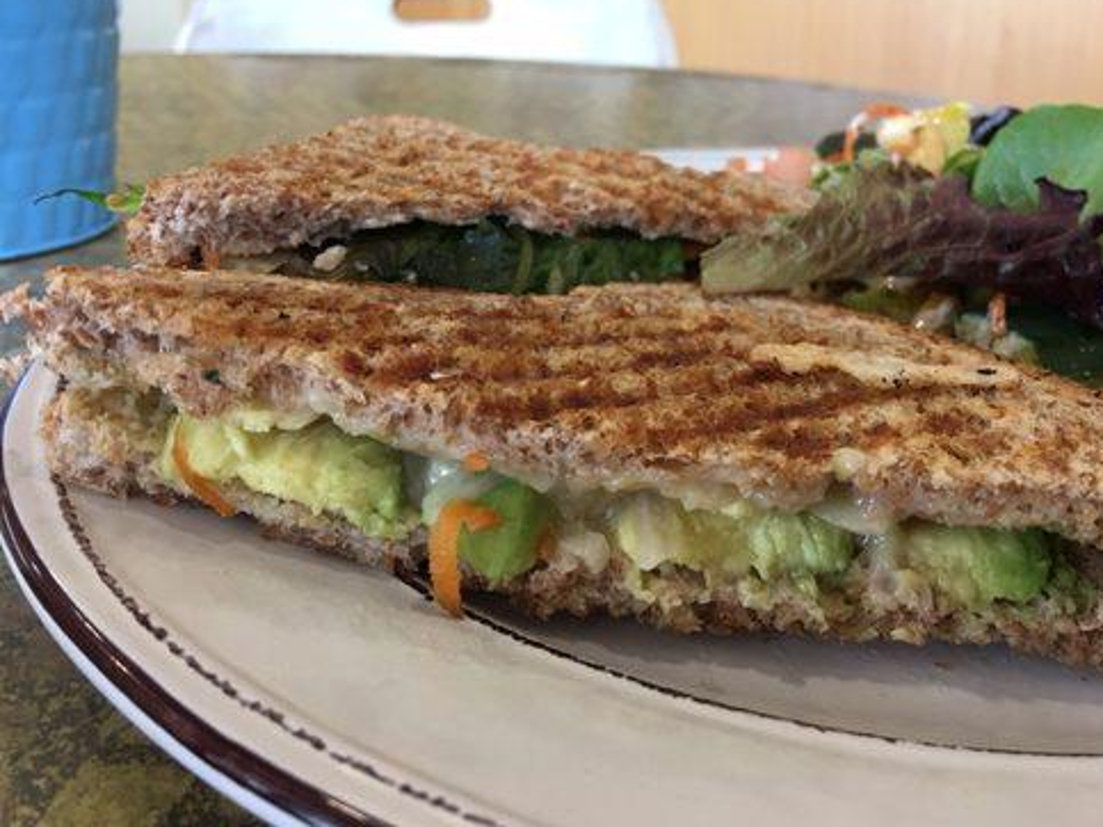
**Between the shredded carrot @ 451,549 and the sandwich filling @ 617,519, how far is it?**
0.022 m

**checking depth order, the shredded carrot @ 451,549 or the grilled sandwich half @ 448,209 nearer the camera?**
The shredded carrot is in front.

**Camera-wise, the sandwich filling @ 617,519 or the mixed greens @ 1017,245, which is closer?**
The sandwich filling is closest.

